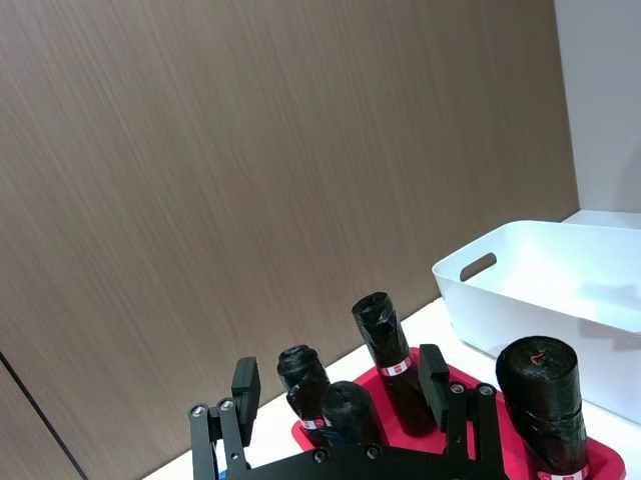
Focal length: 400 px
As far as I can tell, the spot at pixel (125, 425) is 48.8 cm from the camera.
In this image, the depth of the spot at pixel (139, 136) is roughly 46.0 cm.
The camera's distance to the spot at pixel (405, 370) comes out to 40.9 cm.
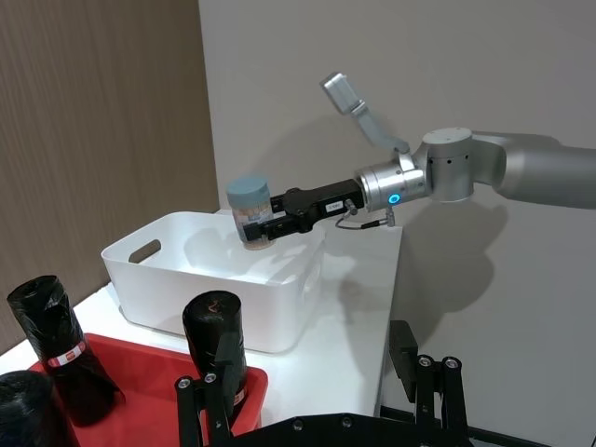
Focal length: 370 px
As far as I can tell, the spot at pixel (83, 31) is 55.7 cm from the camera.
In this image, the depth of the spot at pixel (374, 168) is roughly 45.2 cm.
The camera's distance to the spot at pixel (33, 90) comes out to 49.6 cm.
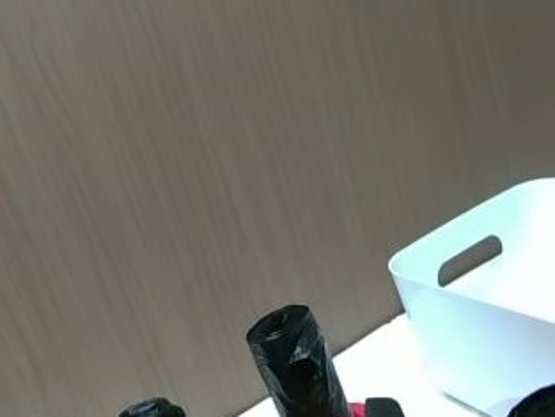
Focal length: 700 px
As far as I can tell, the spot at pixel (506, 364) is 49.3 cm from the camera.
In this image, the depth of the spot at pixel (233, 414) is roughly 62.7 cm.
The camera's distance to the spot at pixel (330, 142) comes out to 64.6 cm.
